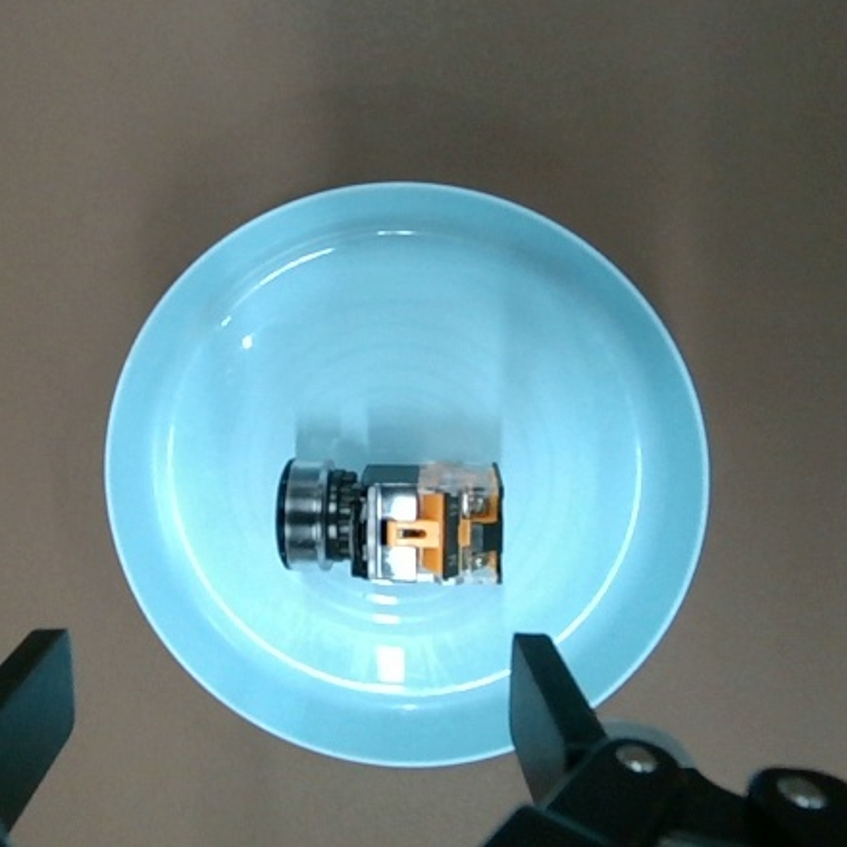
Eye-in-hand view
Query: how much do we translate the arm in the plane normal to the approach direction to target the orange switch
Result: Right: 25 mm, up: 20 mm.
Query: does the gripper need to shift left to line up with the blue plate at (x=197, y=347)
True or false?
Result: True.
Query: If the gripper moves 40 mm in the direction it points, is it still short of the blue plate, or not? True or false?
Result: True.
Query: How far off is the orange switch from whoever took this picture?
Result: 213 mm.
Query: The blue plate: how far above or below the gripper axis, as the wrist camera sees it?
Result: Up: 70 mm.
